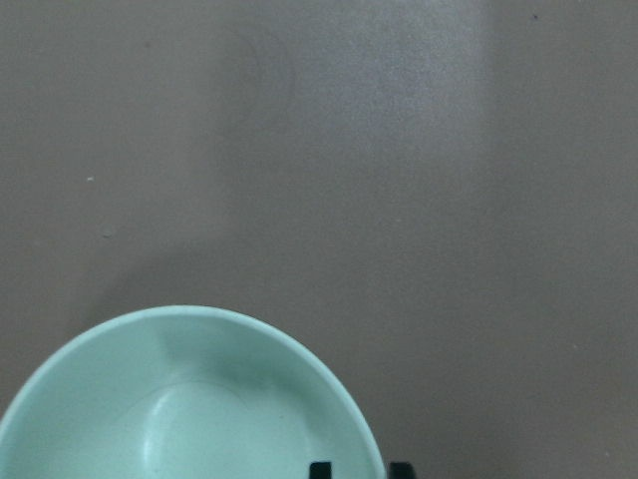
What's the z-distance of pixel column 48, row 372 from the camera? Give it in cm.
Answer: 17.3 centimeters from the camera.
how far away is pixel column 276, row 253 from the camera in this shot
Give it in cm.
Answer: I'd estimate 20.9 centimeters.
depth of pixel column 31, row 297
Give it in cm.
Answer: The depth is 21.5 centimeters.
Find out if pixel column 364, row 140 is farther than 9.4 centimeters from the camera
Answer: yes
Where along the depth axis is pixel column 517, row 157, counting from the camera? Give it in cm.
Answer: Looks like 20.6 centimeters.
